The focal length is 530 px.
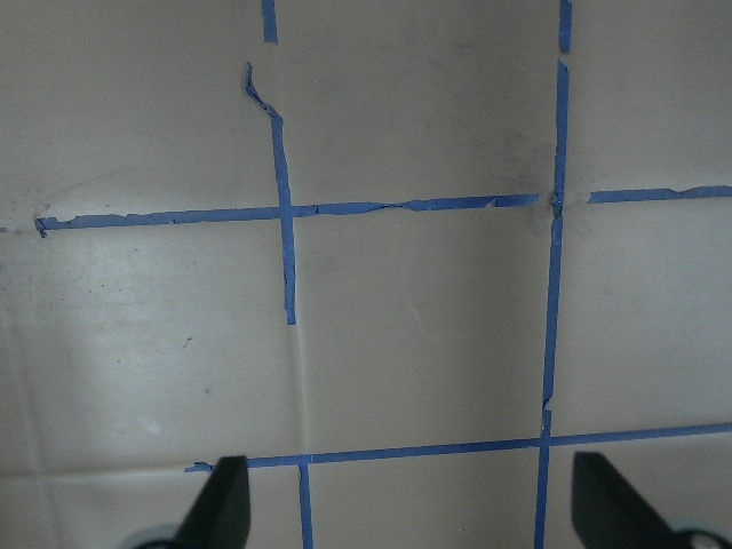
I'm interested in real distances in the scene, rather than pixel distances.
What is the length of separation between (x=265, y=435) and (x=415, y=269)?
0.693 ft

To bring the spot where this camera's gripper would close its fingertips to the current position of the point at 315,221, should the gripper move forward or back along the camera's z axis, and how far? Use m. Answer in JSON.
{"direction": "forward", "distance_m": 0.294}

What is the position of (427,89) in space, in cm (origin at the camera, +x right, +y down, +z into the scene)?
(4.4, -14.9, 43.3)

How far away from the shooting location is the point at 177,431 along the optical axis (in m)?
0.492

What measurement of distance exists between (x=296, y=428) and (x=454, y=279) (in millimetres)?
204

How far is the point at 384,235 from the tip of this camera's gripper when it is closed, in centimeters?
31.4

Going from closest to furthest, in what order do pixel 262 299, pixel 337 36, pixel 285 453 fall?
1. pixel 337 36
2. pixel 262 299
3. pixel 285 453

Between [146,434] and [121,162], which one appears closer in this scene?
[121,162]

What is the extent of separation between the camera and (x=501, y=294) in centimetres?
48.1

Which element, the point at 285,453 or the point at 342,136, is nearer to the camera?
the point at 342,136

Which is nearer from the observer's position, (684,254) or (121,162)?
(121,162)

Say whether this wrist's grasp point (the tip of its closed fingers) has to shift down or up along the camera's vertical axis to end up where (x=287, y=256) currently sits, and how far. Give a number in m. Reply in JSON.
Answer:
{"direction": "up", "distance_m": 0.072}

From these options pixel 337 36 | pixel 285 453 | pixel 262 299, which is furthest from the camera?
pixel 285 453

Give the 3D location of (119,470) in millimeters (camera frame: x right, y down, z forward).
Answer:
(-239, 189, 498)

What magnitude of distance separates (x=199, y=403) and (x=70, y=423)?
11.9 centimetres

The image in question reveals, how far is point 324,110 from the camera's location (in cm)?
43.2

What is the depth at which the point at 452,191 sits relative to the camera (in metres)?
0.455

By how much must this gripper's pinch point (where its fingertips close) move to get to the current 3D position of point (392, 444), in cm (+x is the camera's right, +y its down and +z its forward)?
(0.8, 10.7, 35.0)

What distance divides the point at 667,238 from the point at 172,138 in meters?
0.440

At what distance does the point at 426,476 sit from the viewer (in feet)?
1.710

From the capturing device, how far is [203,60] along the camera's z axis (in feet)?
1.367

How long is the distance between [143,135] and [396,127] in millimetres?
206

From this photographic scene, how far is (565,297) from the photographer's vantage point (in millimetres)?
486

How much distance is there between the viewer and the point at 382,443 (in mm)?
509

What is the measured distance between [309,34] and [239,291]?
22.0cm

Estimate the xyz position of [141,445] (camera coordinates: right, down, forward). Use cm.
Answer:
(-21.6, 16.3, 49.3)

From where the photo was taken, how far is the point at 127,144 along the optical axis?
1.405 feet
